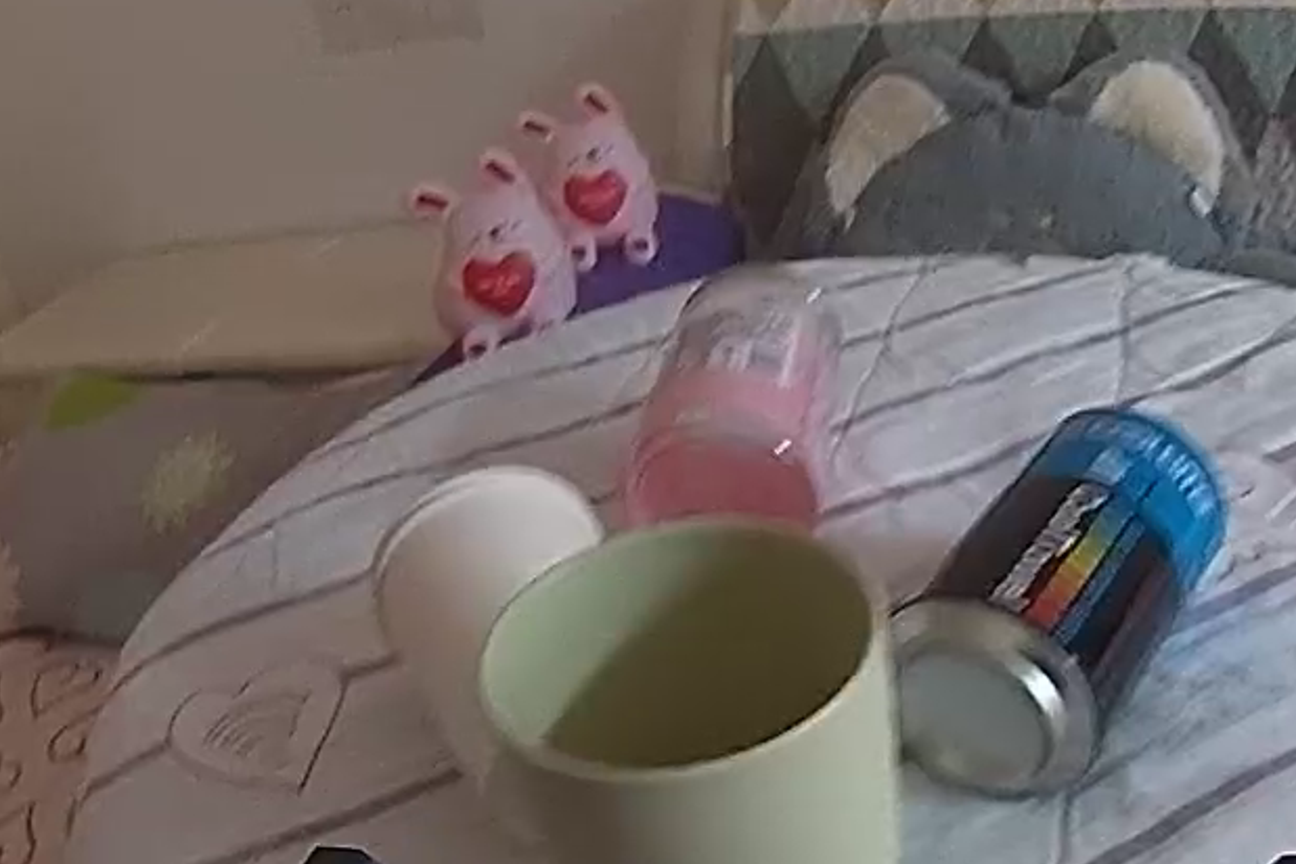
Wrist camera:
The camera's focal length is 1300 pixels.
Camera-to-pink jar range? Write numbers in words.
forty-one centimetres

How far away does the blue-black can sit from the point where this was shot? Write numbers in words.
thirty-three centimetres

Which is closer to where the photo was taken from, the pale green cup at pixel <691, 693> or the white paper cup at pixel <505, 524>?
the pale green cup

Can I get the width of the blue-black can? Write numbers in words.
six centimetres

